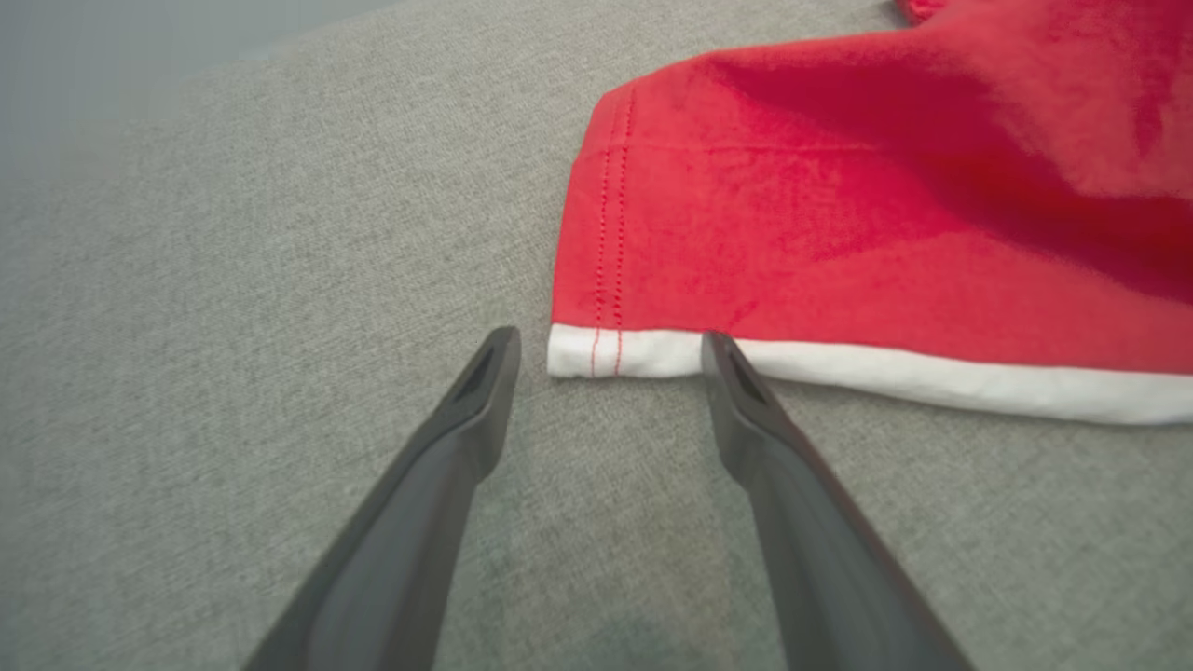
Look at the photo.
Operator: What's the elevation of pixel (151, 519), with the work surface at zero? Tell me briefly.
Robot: Measured up from the work surface, pixel (151, 519) is at 0.0 cm.
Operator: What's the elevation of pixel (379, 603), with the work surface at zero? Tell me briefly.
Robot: Pixel (379, 603) is 4.5 cm above the work surface.
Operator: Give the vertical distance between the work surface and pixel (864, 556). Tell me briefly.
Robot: Pixel (864, 556) is 3.9 cm above the work surface.
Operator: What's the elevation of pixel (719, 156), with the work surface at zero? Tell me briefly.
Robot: Measured up from the work surface, pixel (719, 156) is at 1.9 cm.
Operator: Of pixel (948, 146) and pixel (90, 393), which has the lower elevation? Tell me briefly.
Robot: Of pixel (948, 146) and pixel (90, 393), pixel (90, 393) is lower.
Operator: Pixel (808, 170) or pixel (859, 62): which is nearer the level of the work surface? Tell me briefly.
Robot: Of pixel (808, 170) and pixel (859, 62), pixel (808, 170) is lower.
